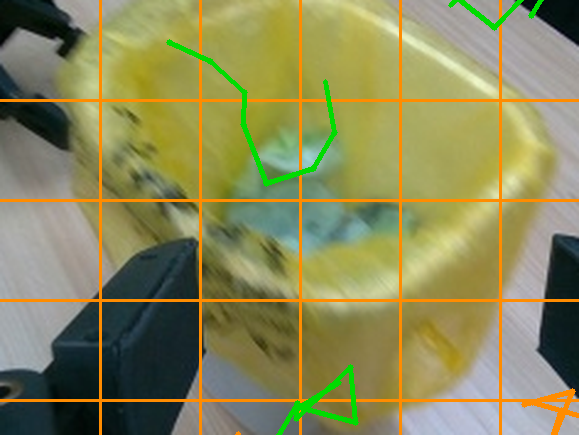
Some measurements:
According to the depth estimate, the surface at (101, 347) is 66 mm from the camera.
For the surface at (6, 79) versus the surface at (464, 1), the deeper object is the surface at (464, 1).
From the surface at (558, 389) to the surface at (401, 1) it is 403 mm.
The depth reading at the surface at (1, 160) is 355 mm.
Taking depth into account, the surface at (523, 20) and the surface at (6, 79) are 479 mm apart.
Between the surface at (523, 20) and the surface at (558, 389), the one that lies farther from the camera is the surface at (523, 20).
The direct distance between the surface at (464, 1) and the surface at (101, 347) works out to 581 mm.
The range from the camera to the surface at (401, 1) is 537 mm.
